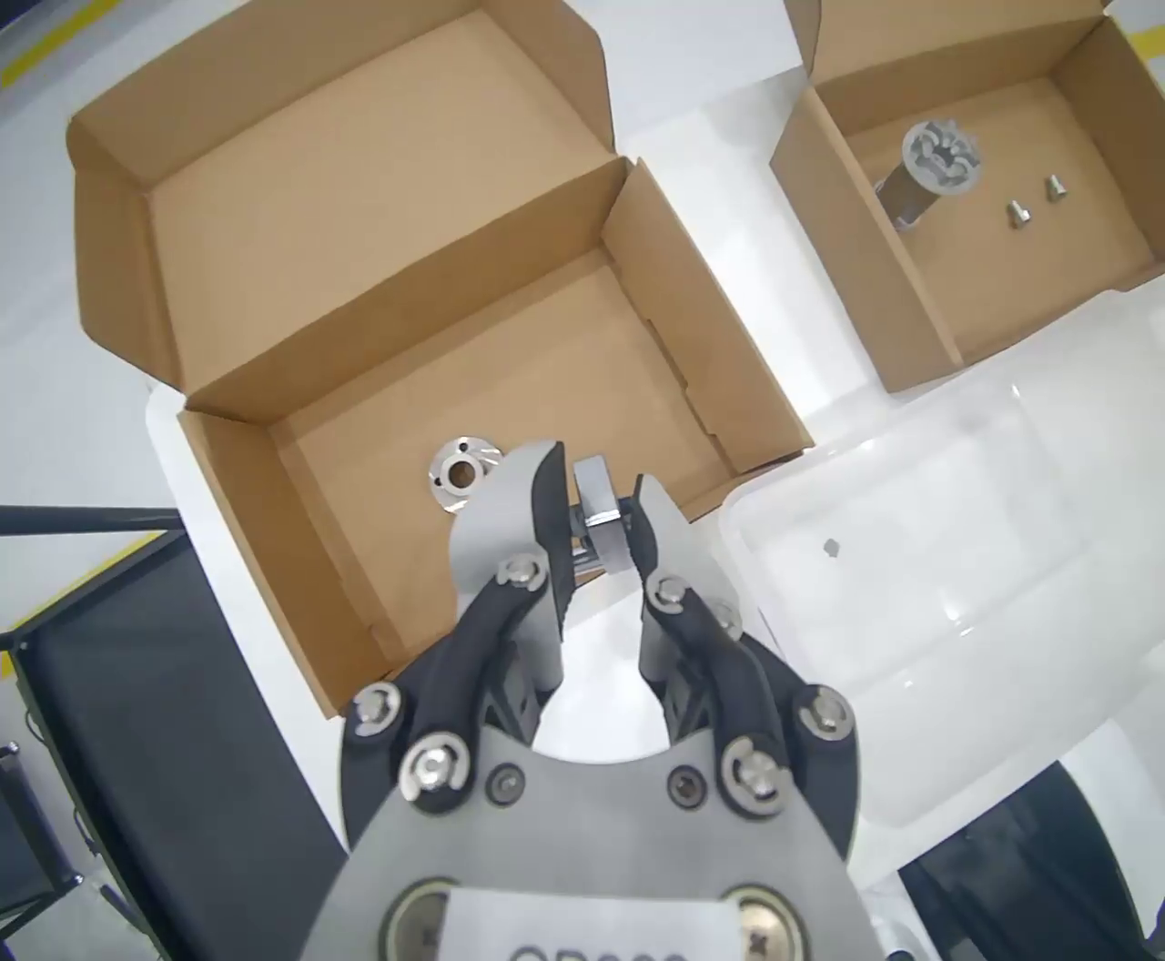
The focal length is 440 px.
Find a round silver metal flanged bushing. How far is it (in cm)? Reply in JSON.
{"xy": [462, 461], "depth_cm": 31.2}
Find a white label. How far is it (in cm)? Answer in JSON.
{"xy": [491, 925], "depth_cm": 4.6}
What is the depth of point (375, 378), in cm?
31.3
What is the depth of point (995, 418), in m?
0.319
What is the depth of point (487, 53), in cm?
29.2
